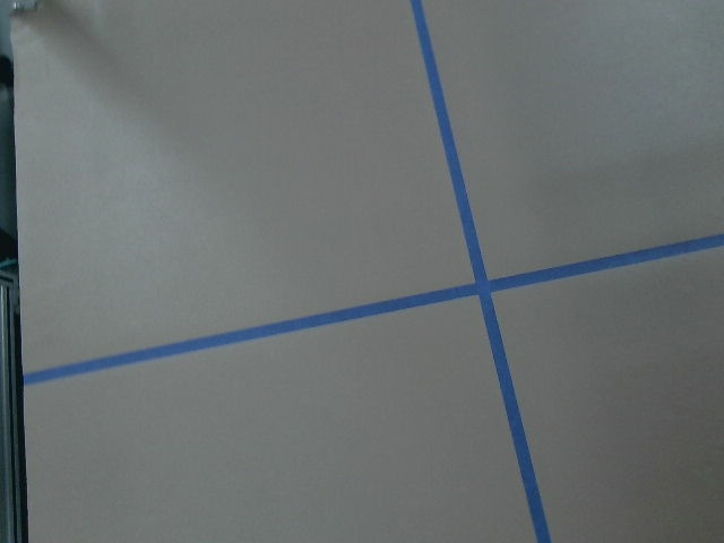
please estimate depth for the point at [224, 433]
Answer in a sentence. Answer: Measured from the camera, the point at [224, 433] is 42.1 centimetres away.
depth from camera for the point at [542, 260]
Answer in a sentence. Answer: The distance from the camera to the point at [542, 260] is 42.5 centimetres.
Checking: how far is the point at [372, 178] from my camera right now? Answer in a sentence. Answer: From the lens, the point at [372, 178] is about 45.4 centimetres away.
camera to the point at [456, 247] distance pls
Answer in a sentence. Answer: The point at [456, 247] lies at roughly 43.4 centimetres from the camera.
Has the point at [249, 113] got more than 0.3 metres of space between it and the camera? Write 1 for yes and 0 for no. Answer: 1
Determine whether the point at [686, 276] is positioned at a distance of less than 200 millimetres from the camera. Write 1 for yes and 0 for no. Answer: 0
